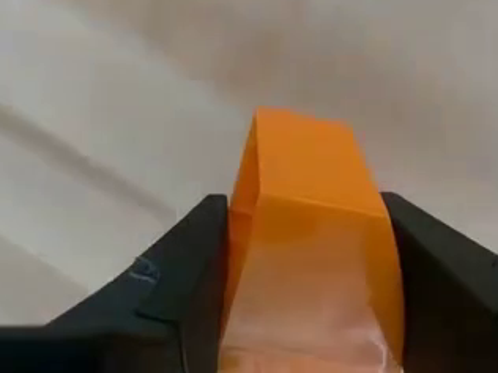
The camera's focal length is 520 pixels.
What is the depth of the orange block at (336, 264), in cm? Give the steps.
True span ≈ 2.7 cm
Endpoints: (230, 264), (397, 264)
Apparent span = 397 - 230 = 167 px
Depth = focal length * true span / apparent span = 520 * 2.7 / 167 = 8.4 cm
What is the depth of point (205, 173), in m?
0.152
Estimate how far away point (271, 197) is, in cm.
8.2
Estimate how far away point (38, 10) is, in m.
0.149
